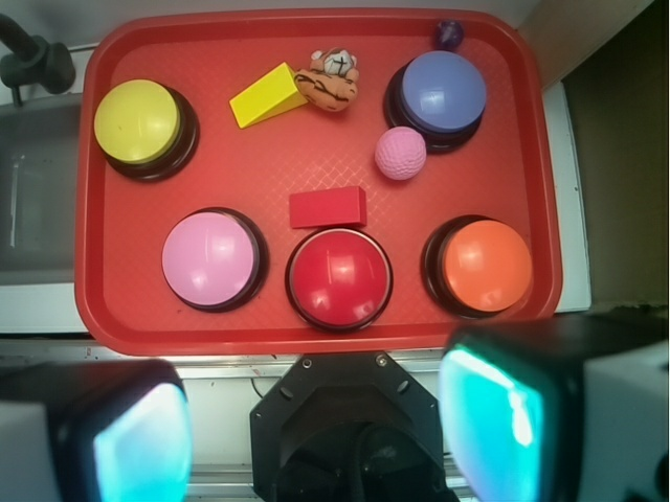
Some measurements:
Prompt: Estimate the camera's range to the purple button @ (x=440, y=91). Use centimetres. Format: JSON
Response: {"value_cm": 27.6}

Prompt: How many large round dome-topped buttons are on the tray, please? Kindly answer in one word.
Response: Five

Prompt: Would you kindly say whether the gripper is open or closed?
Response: It is open.

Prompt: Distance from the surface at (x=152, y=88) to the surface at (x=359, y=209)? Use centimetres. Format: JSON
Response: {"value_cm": 20.1}

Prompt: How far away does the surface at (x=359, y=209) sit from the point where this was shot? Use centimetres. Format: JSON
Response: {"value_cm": 27.9}

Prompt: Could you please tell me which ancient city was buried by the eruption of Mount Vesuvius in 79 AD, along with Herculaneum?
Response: Pompeii

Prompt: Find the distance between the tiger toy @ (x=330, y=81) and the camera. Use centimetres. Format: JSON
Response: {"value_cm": 28.2}

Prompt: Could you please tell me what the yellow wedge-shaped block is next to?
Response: The yellow block is next to an orange tiger toy.

